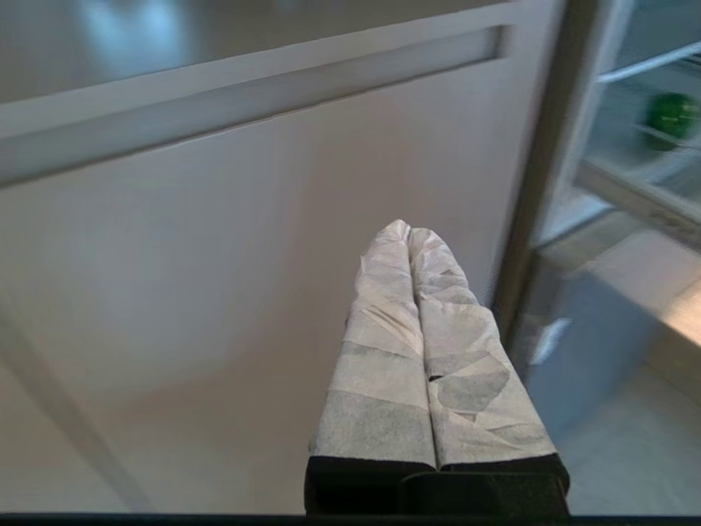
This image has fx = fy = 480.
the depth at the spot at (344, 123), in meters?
0.382 m
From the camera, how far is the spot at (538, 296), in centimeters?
67.1 cm
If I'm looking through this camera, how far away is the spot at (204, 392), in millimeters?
466 mm
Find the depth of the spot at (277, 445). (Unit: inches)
23.7 in
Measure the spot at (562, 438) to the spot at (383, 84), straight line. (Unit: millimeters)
1155 mm
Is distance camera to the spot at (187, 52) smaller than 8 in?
No
